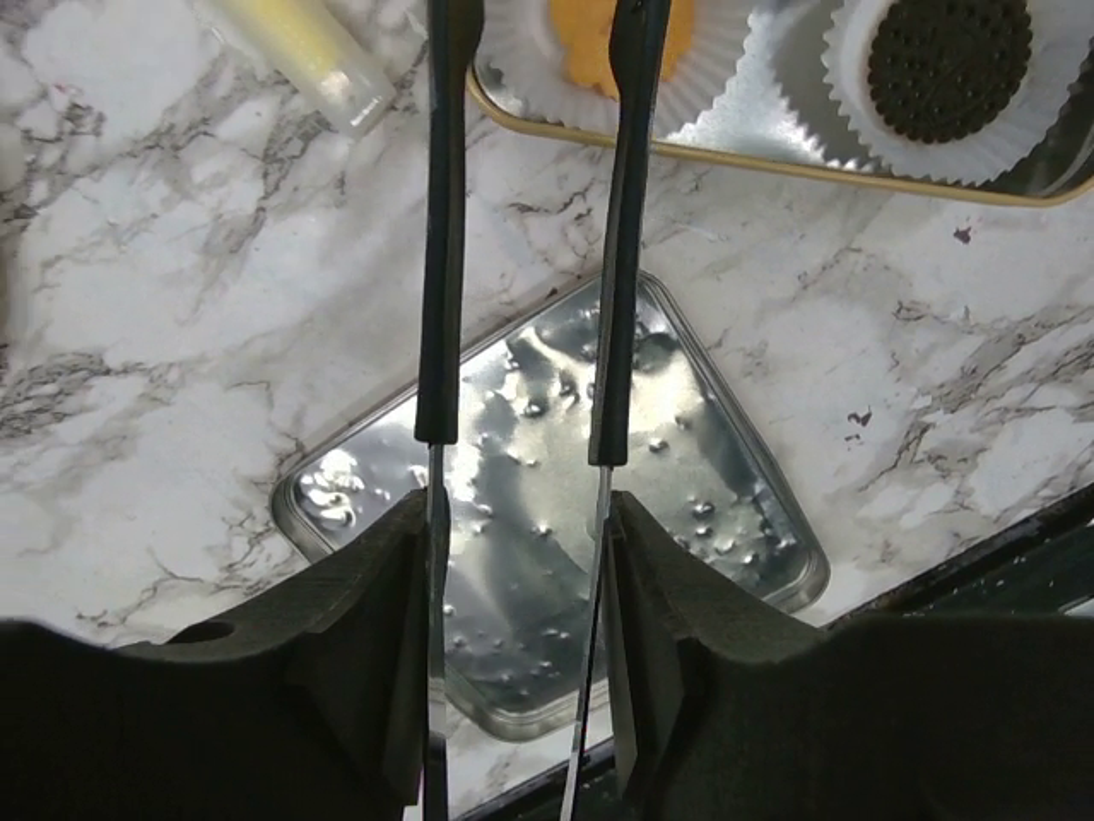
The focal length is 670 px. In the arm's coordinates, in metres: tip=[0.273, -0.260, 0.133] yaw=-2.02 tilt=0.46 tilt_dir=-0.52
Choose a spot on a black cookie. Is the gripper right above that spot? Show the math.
Black cookie: pixel (947, 59)
Going straight down, the gripper lands at: (523, 344)
Error right in the picture: about 0.134 m
Error up in the picture: about 0.097 m
Picture right, in the arm's axes = (cos(yaw), sin(yaw)) = (cos(-2.02), sin(-2.02)) = (-0.434, -0.901)
Picture up, in the arm's axes = (-sin(yaw), cos(yaw)) = (0.901, -0.434)
Move = error right * picture right + error up * picture up = 0.134 * (-0.434, -0.901) + 0.097 * (0.901, -0.434) = (0.029, -0.163) m
Goal = tip + move = (0.273, -0.260) + (0.029, -0.163) = (0.302, -0.423) m
Distance to move = sqrt(0.029^2 + (-0.163)^2) = 0.166 m
Lined up (within 0.02 m)? 0.166 >= 0.02, so no
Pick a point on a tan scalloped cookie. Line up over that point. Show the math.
Tan scalloped cookie: pixel (583, 43)
Going straight down, the gripper lands at: (523, 344)
Error right in the picture: about 0.021 m
Error up in the picture: about 0.100 m
Picture right, in the arm's axes = (cos(yaw), sin(yaw)) = (cos(-2.02), sin(-2.02)) = (-0.434, -0.901)
Picture up, in the arm's axes = (-sin(yaw), cos(yaw)) = (0.901, -0.434)
Move = error right * picture right + error up * picture up = 0.021 * (-0.434, -0.901) + 0.100 * (0.901, -0.434) = (0.081, -0.062) m
Goal = tip + move = (0.273, -0.260) + (0.081, -0.062) = (0.354, -0.322) m
Distance to move = sqrt(0.081^2 + (-0.062)^2) = 0.102 m
Lined up to begin with (within 0.02 m)? 0.102 >= 0.02, so no
